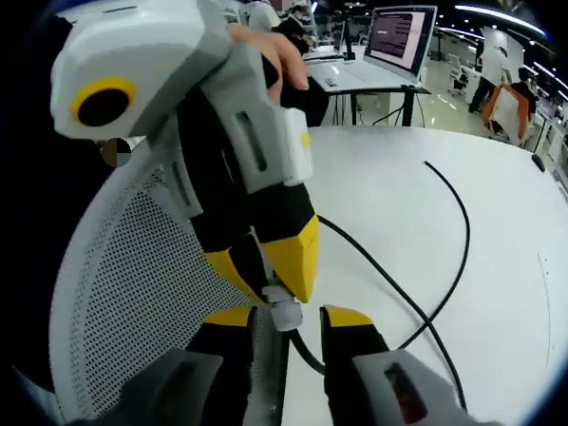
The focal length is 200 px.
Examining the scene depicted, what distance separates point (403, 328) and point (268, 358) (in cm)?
17.9

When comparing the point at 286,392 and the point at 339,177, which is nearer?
the point at 286,392

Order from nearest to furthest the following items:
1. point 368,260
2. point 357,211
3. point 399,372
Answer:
point 399,372
point 368,260
point 357,211

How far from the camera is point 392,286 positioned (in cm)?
23.1

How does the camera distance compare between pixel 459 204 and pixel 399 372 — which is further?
pixel 459 204

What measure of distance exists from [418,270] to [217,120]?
0.299 meters

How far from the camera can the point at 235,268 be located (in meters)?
0.103

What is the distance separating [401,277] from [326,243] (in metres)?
0.124

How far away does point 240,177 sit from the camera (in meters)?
0.082

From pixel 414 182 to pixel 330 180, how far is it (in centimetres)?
17.6

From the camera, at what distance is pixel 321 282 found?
0.259m

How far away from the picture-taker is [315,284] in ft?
0.849

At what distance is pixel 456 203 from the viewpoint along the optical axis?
285 millimetres

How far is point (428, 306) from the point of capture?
0.197 metres

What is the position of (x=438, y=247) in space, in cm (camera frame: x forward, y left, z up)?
(24.6, -24.4, -5.3)

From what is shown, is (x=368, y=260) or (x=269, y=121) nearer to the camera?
(x=269, y=121)

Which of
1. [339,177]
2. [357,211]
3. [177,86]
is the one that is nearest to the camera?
[177,86]

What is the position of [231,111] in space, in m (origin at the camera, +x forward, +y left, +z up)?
(0.069, 0.021, 0.040)

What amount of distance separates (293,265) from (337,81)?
18.62 inches

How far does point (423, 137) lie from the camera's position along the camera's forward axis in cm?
42.9

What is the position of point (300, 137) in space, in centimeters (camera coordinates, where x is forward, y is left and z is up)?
(7.4, -0.6, 2.9)

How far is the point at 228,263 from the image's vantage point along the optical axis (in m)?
0.104

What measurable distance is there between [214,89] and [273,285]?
0.102 m
